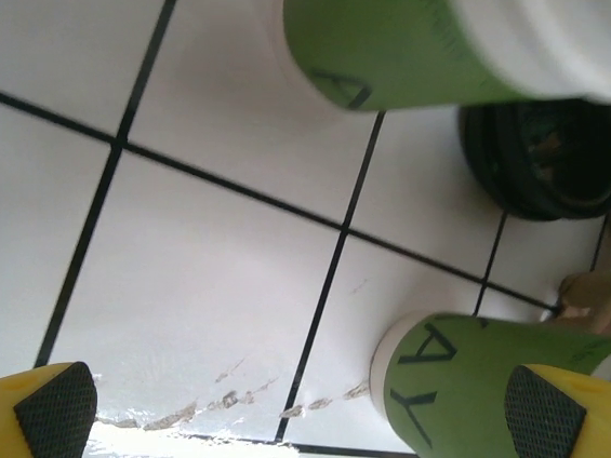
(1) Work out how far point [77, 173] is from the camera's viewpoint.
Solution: ~5.5in.
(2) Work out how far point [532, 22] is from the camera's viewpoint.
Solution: ~3.0in.
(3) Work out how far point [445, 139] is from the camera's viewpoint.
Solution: ~8.5in.
